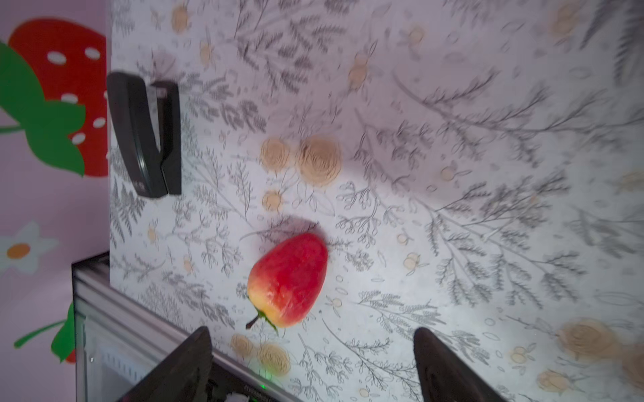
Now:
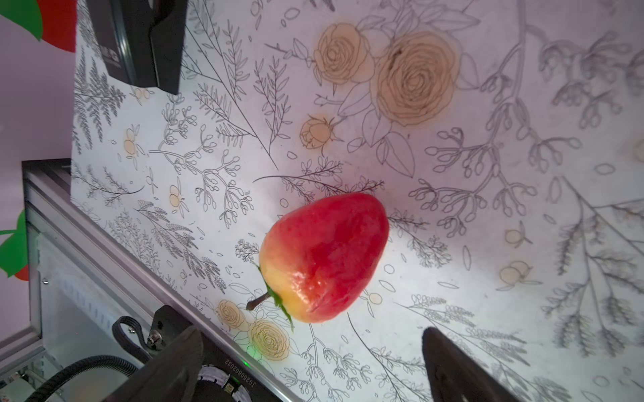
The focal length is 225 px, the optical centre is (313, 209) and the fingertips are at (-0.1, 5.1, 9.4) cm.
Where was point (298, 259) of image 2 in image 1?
[268, 283]
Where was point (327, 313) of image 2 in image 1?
[293, 315]
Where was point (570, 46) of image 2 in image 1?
[389, 130]
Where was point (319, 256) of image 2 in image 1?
[281, 279]
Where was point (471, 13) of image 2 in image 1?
[336, 122]
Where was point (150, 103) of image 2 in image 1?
[163, 203]
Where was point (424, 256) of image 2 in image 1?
[357, 264]
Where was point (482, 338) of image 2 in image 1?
[411, 312]
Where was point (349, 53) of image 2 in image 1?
[279, 153]
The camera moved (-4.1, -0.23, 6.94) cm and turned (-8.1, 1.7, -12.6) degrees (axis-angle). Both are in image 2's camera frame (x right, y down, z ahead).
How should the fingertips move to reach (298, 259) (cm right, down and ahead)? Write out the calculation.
Match in image 1: (268, 283)
Lens distortion: small
Without the rotation = (268, 283) rotated by (8.1, -1.7, 12.6) degrees = (251, 238)
Disparity in x = 251 − 298 = -47 px
Pixels from centre = 251 − 313 = -62 px
Depth = (focal length × move right − pixels from centre × move ahead) / disparity = (225 × (-4.1) − (-62) × 6.94) / (-47) = (-922.5 − (-430.28)) / (-47) = -492.22 / (-47) = 10.5 cm
Right of the camera = (x − centre x) × depth / focal length = (298 − 313) × 10.5 / 225 = -0.7 cm
Down from the camera = (y − centre y) × depth / focal length = (259 − 209) × 10.5 / 225 = 2.3 cm
Offset = (right, down, depth) − fingertips = (-0.7, 2.3, 10.5) − (-0.1, 5.1, 9.4) = (-0.6, -2.8, 1.1) cm
If I closed now, would that point be between the fingertips? no
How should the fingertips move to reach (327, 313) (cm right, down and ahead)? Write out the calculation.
Match in image 1: (293, 315)
Lens distortion: small
Without the rotation = (293, 315) rotated by (8.1, -1.7, 12.6) degrees = (269, 272)
Disparity in x = 269 − 327 = -58 px
Pixels from centre = 269 − 313 = -44 px
Depth = (focal length × move right − pixels from centre × move ahead) / disparity = (225 × (-4.1) − (-44) × 6.94) / (-58) = (-922.5 − (-305.36)) / (-58) = -617.14 / (-58) = 10.6 cm
Right of the camera ≈ 0.6 cm
Down from the camera ≈ 4.6 cm
Offset = (right, down, depth) − fingertips = (0.6, 4.6, 10.6) − (-0.1, 5.1, 9.4) = (0.7, -0.5, 1.2) cm
If I closed now, would that point be between the fingertips? maybe
